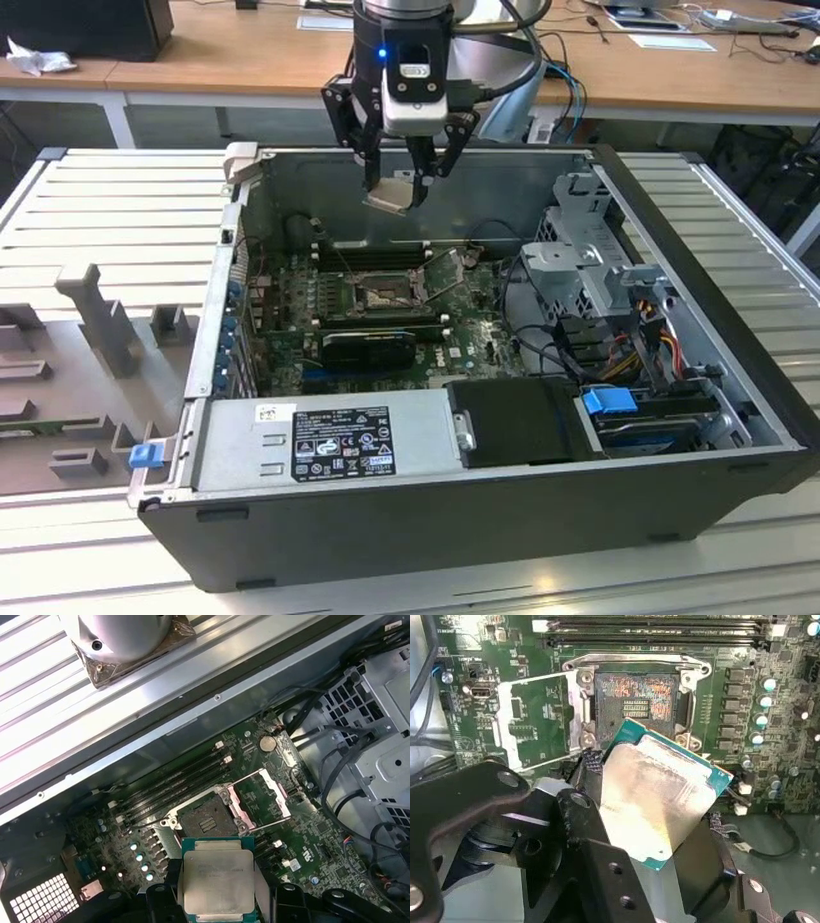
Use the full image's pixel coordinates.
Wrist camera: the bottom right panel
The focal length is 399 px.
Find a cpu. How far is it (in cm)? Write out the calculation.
Location: (667, 794)
Edge pixels: (601, 765), (696, 825)
Size in the image = sqrt((696 - 601)**2 + (825 - 765)**2) = 112 px
Actual size ~ 4.2 cm
Distance = focal length * actual size / size in the image = 399 * 4.2 / 112 = 15.0 cm
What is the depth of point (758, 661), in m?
0.269
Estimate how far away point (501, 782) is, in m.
0.100
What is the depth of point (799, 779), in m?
0.322
